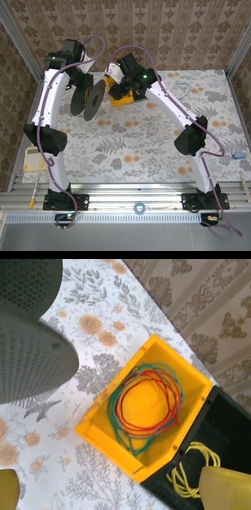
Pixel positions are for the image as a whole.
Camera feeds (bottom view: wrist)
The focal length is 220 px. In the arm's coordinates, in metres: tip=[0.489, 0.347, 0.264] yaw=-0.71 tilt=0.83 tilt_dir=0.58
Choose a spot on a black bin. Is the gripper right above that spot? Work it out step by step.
Black bin: at (241, 428)
Spot straight below the gripper: (59, 476)
Offset right in the image ≈ 0.282 m
Offset up in the image ≈ 0.066 m
Image right, in the arm's axes = (cos(yaw), sin(yaw)) = (cos(-0.71), sin(-0.71)) = (0.758, -0.652)
Image up, in the arm's axes = (-sin(yaw), cos(yaw)) = (0.652, 0.758)
Move = offset right · image right + offset up · image up = 0.282 · (0.758, -0.652) + 0.066 · (0.652, 0.758) = (0.257, -0.134) m
Goal = tip + move = (0.489, 0.347) + (0.257, -0.134) = (0.746, 0.213) m
Length of the move = √(0.257² + (-0.134)²) = 0.290 m
Lined up (within 0.02 m)? 0.290 ≥ 0.02, so no
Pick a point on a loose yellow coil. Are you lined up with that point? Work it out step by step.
Loose yellow coil: at (193, 468)
Spot straight below the gripper: (59, 476)
Offset right in the image ≈ 0.215 m
Offset up in the image ≈ 0.007 m
Image right, in the arm's axes = (cos(yaw), sin(yaw)) = (cos(-0.71), sin(-0.71)) = (0.758, -0.652)
Image up, in the arm's axes = (-sin(yaw), cos(yaw)) = (0.652, 0.758)
Move = offset right · image right + offset up · image up = 0.215 · (0.758, -0.652) + 0.007 · (0.652, 0.758) = (0.168, -0.135) m
Goal = tip + move = (0.489, 0.347) + (0.168, -0.135) = (0.657, 0.212) m
Length of the move = √(0.168² + (-0.135)²) = 0.216 m
Lined up (within 0.02 m)? 0.216 ≥ 0.02, so no
